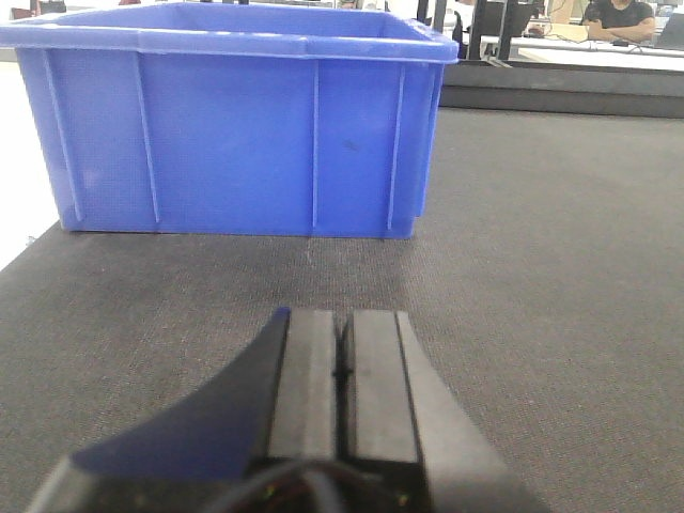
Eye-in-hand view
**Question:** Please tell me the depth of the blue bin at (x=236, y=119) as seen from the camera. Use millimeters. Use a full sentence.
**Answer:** From the viewpoint of this photo, the blue bin at (x=236, y=119) is 415mm away.

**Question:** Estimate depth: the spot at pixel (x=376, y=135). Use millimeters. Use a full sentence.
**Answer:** The estimated depth of the spot at pixel (x=376, y=135) from the camera is 428mm.

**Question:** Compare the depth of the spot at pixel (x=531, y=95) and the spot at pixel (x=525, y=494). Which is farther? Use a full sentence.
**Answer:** Ranking the spot at pixel (x=531, y=95) and the spot at pixel (x=525, y=494) by depth, the farther comes out as the spot at pixel (x=531, y=95).

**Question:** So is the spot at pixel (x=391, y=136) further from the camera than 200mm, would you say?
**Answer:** yes

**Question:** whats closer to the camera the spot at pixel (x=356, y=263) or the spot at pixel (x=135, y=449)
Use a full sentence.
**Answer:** Between the spot at pixel (x=356, y=263) and the spot at pixel (x=135, y=449), the one more in the foreground is the spot at pixel (x=135, y=449).

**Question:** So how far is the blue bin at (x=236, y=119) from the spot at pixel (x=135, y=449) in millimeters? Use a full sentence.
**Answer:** Taking depth into account, the blue bin at (x=236, y=119) and the spot at pixel (x=135, y=449) are 372mm apart.

